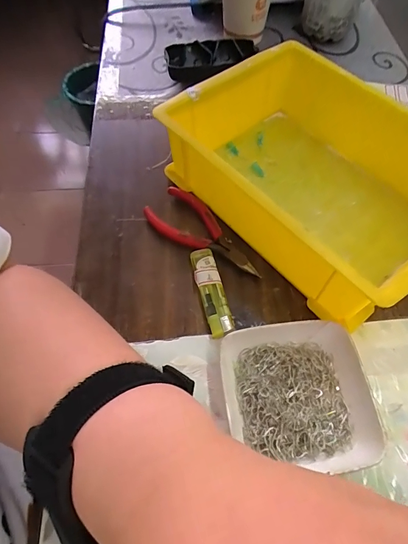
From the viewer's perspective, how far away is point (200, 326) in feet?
0.93

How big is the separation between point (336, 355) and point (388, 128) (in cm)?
21.3

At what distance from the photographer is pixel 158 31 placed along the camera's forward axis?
19.66 inches

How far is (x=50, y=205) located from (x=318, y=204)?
124.3cm

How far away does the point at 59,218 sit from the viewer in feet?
4.59

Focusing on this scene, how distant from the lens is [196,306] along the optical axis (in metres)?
0.29

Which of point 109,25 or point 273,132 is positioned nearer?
point 273,132

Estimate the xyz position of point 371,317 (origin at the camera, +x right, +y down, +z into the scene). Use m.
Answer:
(0.136, 0.037, 0.288)

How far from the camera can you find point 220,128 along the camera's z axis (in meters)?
0.36

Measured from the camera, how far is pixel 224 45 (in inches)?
17.16

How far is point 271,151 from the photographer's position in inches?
15.04

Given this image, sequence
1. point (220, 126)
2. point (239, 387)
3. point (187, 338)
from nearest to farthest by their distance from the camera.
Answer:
1. point (239, 387)
2. point (187, 338)
3. point (220, 126)

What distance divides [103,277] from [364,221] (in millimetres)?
247

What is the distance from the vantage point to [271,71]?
1.189 ft

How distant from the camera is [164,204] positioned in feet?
1.15

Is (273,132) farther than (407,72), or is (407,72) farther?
(407,72)

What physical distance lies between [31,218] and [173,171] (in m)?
1.25

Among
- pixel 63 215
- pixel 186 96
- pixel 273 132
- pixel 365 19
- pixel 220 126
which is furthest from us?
pixel 63 215

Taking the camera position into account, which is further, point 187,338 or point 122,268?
point 122,268

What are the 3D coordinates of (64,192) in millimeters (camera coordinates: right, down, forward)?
(-501, -285, 1277)

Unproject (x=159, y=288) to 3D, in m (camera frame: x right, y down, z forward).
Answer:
(-0.038, 0.014, 0.300)

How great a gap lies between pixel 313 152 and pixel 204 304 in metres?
0.22

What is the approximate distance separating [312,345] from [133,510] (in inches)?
7.32
